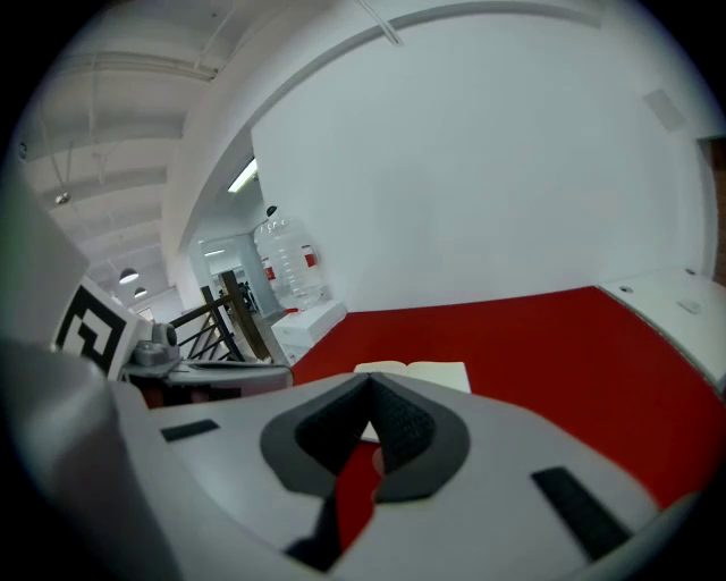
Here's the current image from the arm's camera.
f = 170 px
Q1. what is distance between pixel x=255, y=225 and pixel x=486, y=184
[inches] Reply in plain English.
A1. Straight line: 202.4 inches.

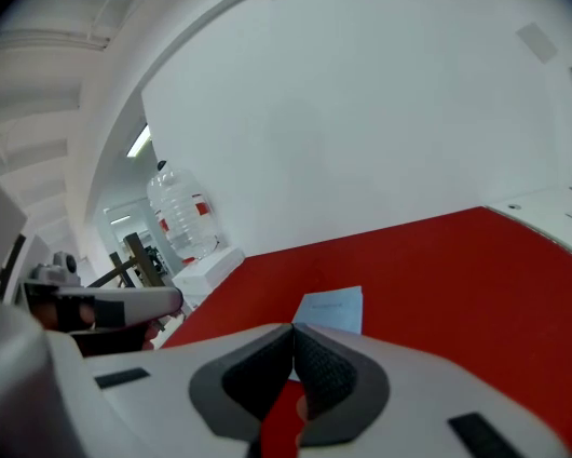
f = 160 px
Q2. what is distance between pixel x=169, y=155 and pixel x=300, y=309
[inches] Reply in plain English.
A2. Straight line: 43.2 inches.

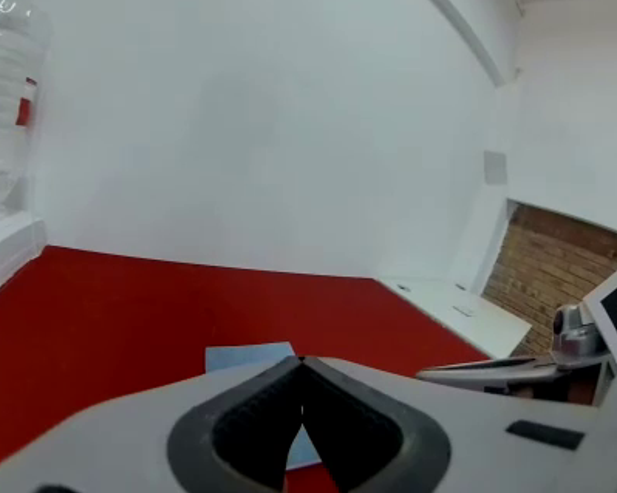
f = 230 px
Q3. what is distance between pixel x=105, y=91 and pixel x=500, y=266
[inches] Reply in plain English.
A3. Straight line: 85.6 inches.

